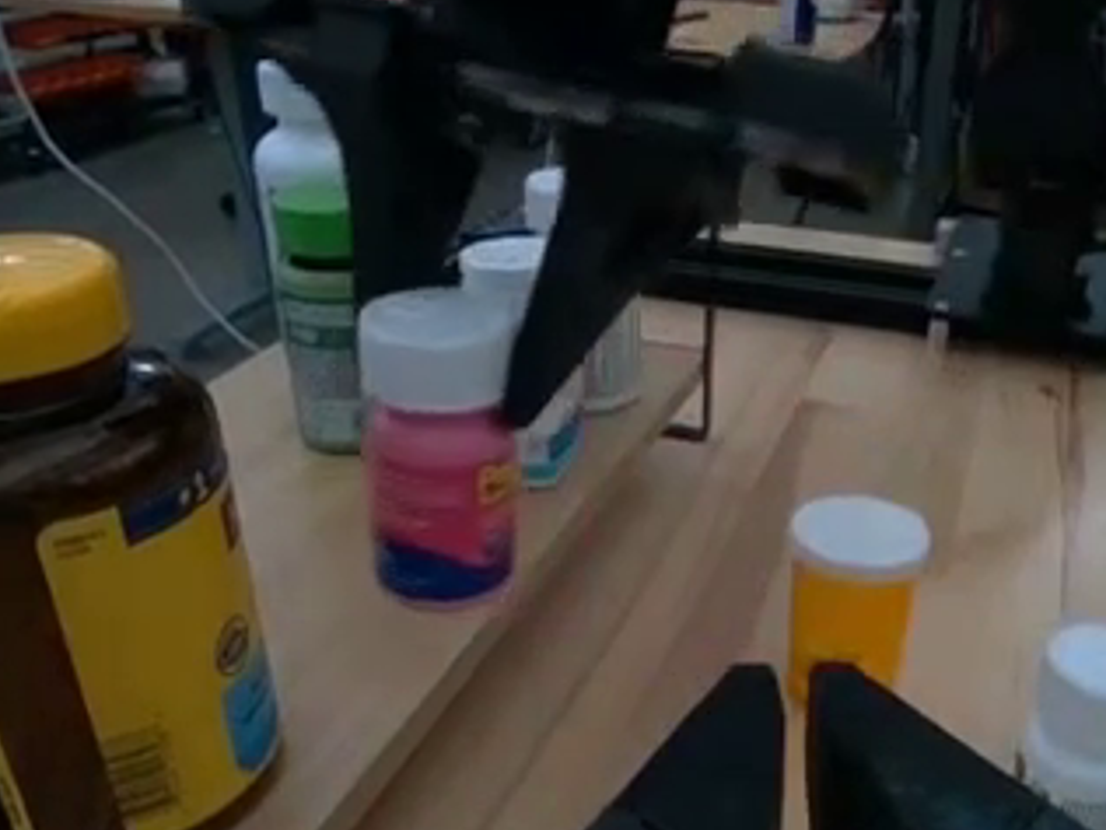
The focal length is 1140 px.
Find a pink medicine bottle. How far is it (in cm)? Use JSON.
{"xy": [428, 337], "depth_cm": 26.9}
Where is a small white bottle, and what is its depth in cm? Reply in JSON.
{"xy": [1104, 674], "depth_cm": 30.5}
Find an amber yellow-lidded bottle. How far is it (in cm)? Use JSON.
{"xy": [33, 450], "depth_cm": 21.9}
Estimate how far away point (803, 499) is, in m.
0.52
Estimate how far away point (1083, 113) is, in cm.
59.4
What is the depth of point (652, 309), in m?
0.72
